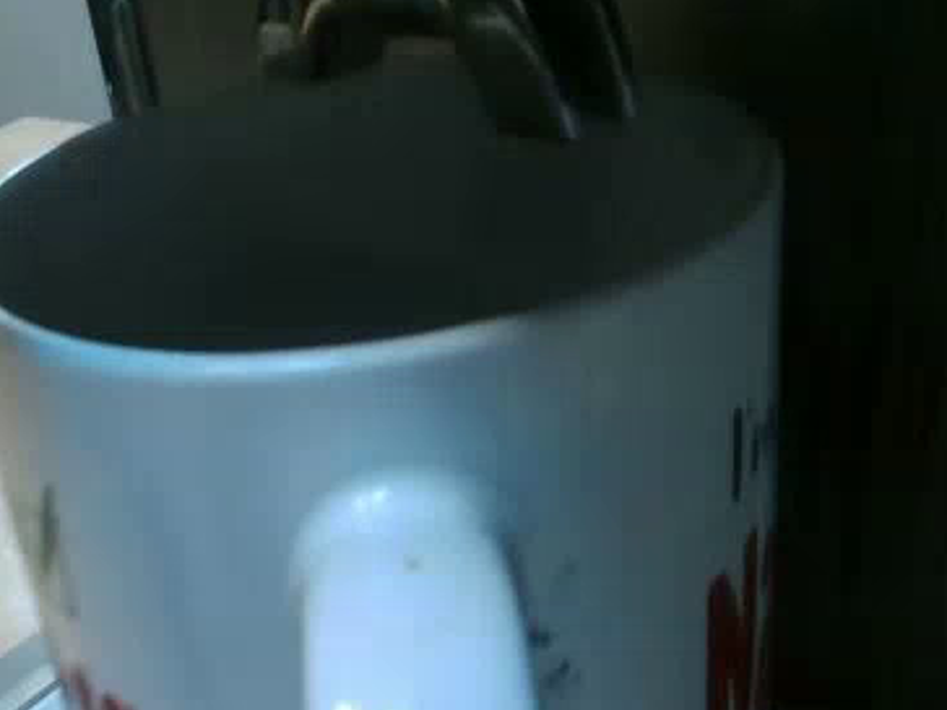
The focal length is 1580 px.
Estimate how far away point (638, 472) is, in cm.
13.3
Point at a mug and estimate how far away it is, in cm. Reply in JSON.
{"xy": [378, 404], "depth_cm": 12.0}
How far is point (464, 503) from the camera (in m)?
0.124
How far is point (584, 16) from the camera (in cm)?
14.4
